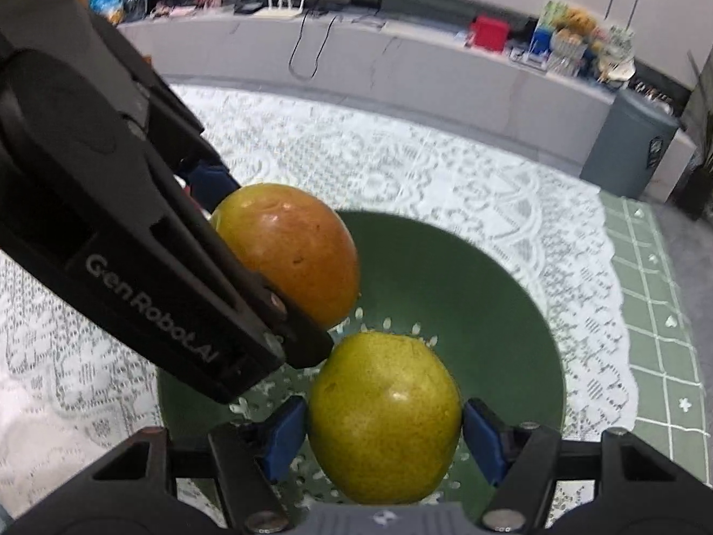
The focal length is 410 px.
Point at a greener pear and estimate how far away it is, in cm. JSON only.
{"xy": [384, 418], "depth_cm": 12.1}
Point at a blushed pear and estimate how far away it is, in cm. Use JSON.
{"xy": [296, 250], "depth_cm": 13.6}
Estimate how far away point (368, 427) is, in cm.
12.0
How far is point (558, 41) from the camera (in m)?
1.224
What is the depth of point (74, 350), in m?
0.239
